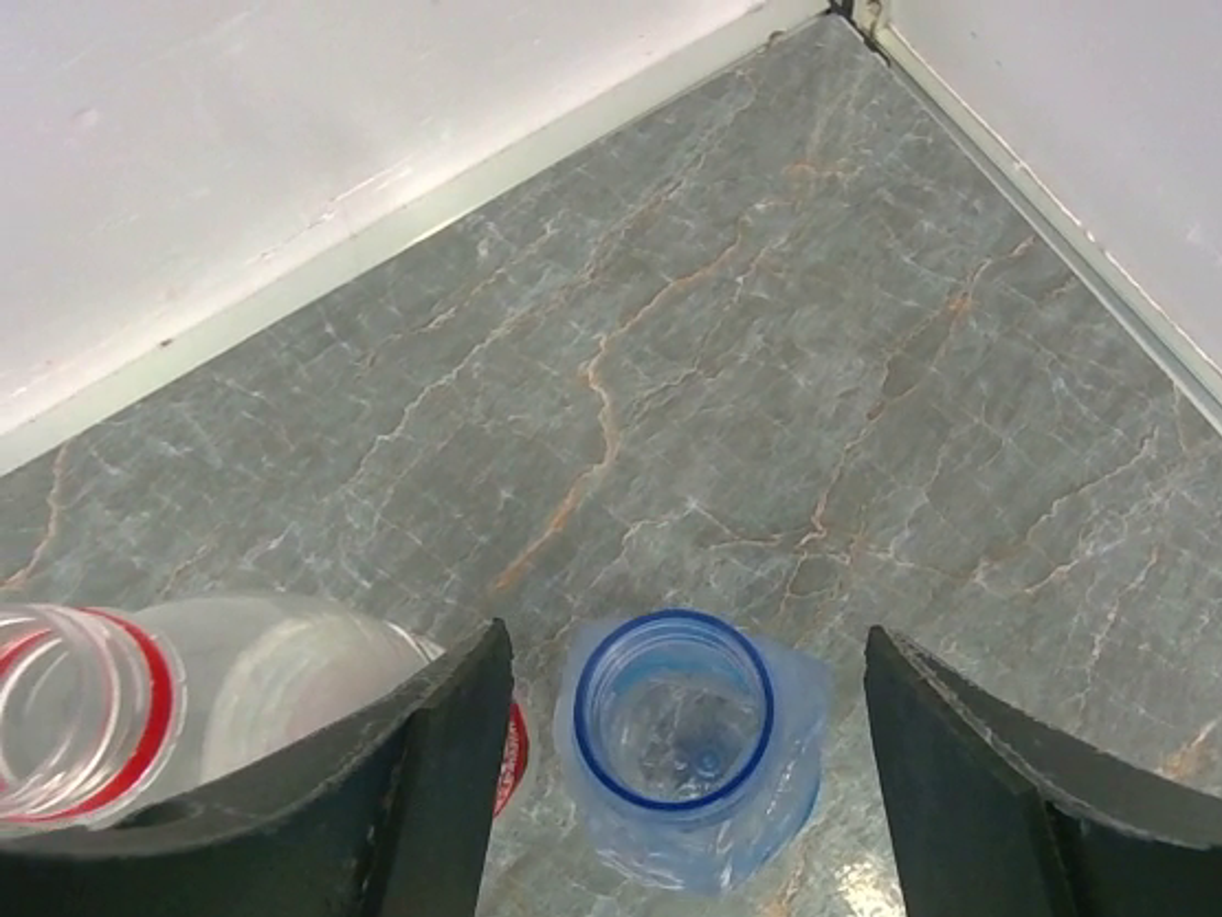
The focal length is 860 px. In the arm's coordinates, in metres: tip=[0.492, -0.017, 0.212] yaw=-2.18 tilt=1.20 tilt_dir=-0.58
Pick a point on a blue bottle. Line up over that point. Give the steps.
Blue bottle: pixel (691, 720)
Going straight down, the gripper lands at: (722, 745)
Gap right in the image ≈ -0.012 m
Gap up in the image ≈ 0.010 m
Image right, in the arm's axes = (cos(yaw), sin(yaw)) = (cos(-2.18), sin(-2.18)) = (-0.572, -0.820)
Image up, in the arm's axes = (-sin(yaw), cos(yaw)) = (0.820, -0.572)
Move = gap right · image right + gap up · image up = -0.012 · (-0.572, -0.820) + 0.010 · (0.820, -0.572) = (0.015, 0.004) m
New position = tip + move = (0.492, -0.017) + (0.015, 0.004) = (0.507, -0.013) m
Length of the move = √(0.015² + 0.004²) = 0.016 m
Already lined up (within 0.02 m)? 0.016 < 0.02, so yes
